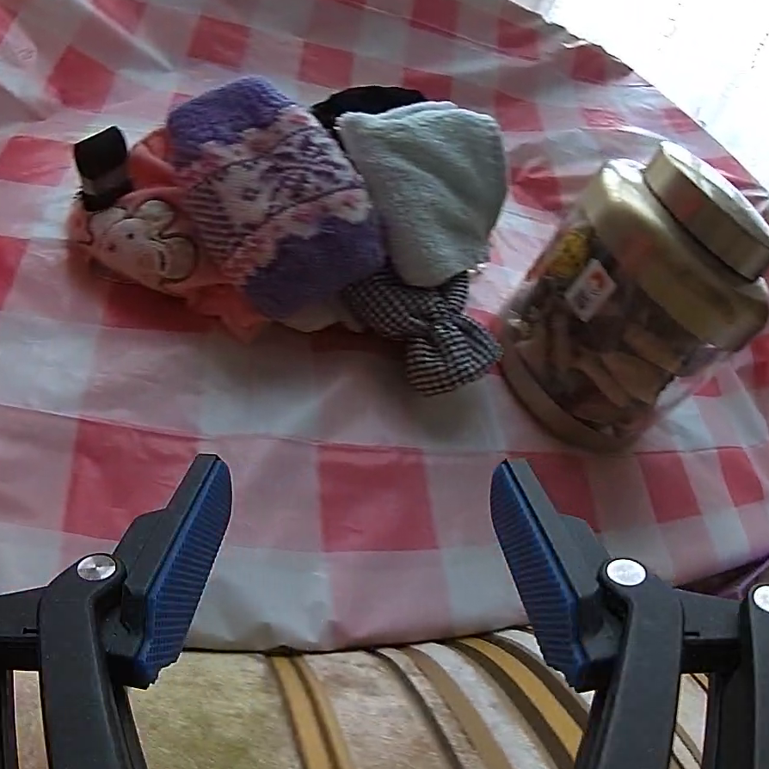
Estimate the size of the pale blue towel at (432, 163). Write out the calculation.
True size ≈ 10.3 cm
Opposite edges: (408, 105), (476, 268)
Size in the image = √((476 − 408)² + (268 − 105)²) = 177 px
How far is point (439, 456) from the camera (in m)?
0.270
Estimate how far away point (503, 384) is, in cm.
32.3
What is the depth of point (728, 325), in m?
0.231
